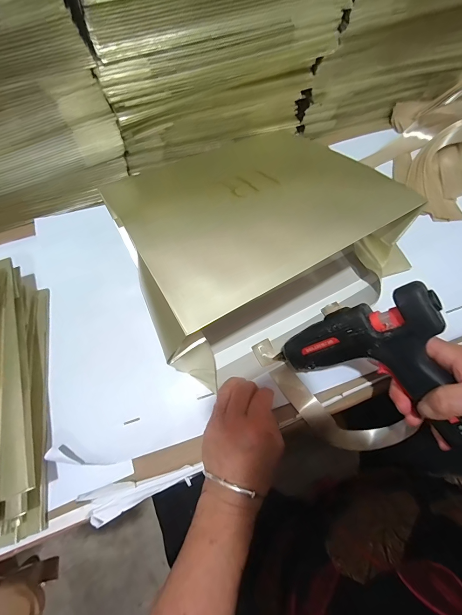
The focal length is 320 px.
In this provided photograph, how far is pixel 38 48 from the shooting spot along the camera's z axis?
1.077ft

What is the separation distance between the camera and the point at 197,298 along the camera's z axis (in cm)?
31.9

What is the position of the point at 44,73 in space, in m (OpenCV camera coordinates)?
(-0.211, -0.265, 0.356)

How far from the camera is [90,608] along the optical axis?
2.653 ft

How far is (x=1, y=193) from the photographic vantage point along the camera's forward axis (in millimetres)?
464

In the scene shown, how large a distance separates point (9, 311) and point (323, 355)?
375 millimetres

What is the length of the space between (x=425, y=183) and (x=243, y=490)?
1.748 ft

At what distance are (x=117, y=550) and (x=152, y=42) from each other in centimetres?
107.4

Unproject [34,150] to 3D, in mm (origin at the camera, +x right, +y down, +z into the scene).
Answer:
(-266, -213, 427)

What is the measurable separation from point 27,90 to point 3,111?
0.133ft

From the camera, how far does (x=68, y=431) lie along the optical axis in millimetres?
367

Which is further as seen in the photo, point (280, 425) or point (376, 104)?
point (376, 104)

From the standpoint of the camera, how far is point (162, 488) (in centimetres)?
33.2

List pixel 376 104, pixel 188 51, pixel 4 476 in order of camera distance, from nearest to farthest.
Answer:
pixel 4 476 < pixel 188 51 < pixel 376 104

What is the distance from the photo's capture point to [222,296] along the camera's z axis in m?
0.324

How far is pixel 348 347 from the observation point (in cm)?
32.0

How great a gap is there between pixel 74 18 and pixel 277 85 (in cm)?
29.7

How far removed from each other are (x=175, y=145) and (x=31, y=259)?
0.966 ft

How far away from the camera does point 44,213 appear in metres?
0.524

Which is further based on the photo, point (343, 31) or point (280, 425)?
point (343, 31)

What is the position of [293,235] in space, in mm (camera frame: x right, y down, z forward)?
(70, -81, 353)

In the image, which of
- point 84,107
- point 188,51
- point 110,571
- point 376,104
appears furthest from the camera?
point 110,571

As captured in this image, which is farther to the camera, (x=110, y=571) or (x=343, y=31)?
(x=110, y=571)
